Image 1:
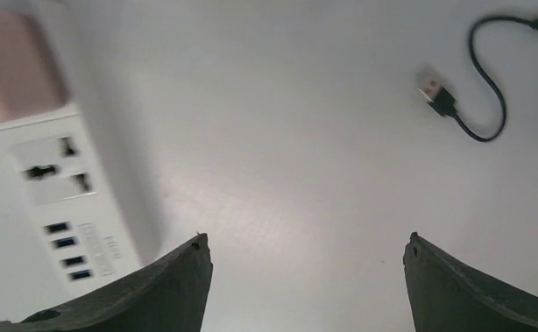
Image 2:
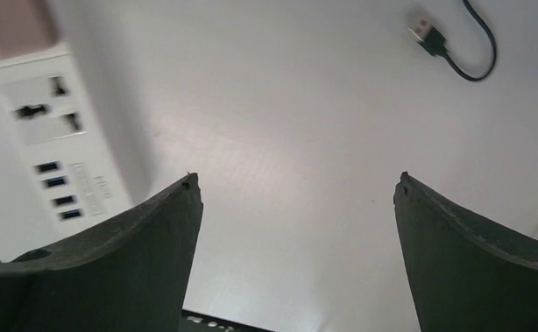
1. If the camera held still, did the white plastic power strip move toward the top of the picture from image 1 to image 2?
yes
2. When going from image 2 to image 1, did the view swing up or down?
up
